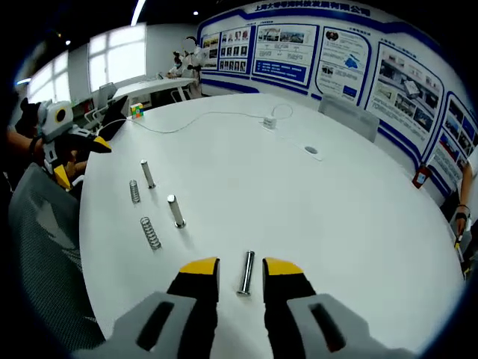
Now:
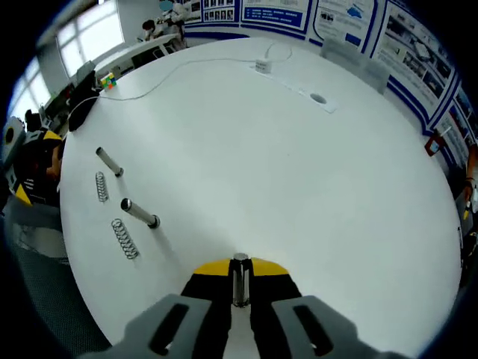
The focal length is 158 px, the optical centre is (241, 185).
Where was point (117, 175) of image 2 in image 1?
[150, 187]
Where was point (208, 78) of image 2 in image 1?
[226, 128]
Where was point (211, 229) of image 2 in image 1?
[227, 232]
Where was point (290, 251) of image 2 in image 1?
[286, 252]
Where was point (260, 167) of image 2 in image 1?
[264, 196]
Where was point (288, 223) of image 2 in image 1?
[284, 233]
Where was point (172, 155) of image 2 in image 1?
[199, 181]
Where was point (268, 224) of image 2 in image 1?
[269, 232]
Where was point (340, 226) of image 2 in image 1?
[325, 238]
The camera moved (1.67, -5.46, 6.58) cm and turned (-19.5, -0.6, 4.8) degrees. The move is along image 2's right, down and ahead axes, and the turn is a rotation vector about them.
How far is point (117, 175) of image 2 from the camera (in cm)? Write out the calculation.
In image 1: (150, 187)
Lens distortion: too large to triangulate
Depth by eye ~ 18.7 cm
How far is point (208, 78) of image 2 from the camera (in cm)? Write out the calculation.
In image 1: (226, 128)
Lens distortion: too large to triangulate
Depth by eye ~ 31.8 cm
